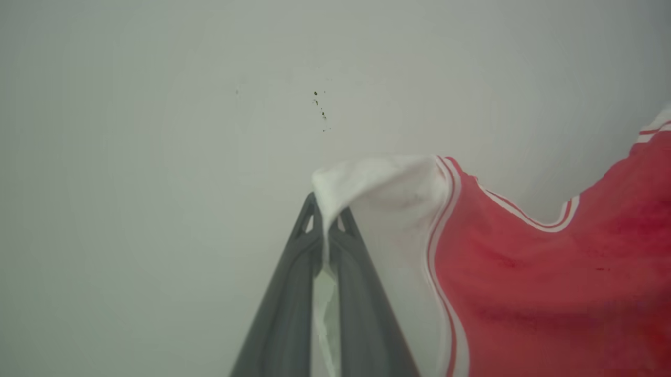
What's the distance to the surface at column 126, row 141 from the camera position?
About 307 mm.
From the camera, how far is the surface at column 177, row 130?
About 317 mm.
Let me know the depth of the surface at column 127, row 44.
About 298 mm.
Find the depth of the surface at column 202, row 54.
About 315 mm.
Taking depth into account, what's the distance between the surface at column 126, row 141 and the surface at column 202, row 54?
About 143 mm.
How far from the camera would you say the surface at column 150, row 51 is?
About 304 mm.
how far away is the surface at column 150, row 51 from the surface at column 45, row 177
About 191 mm.
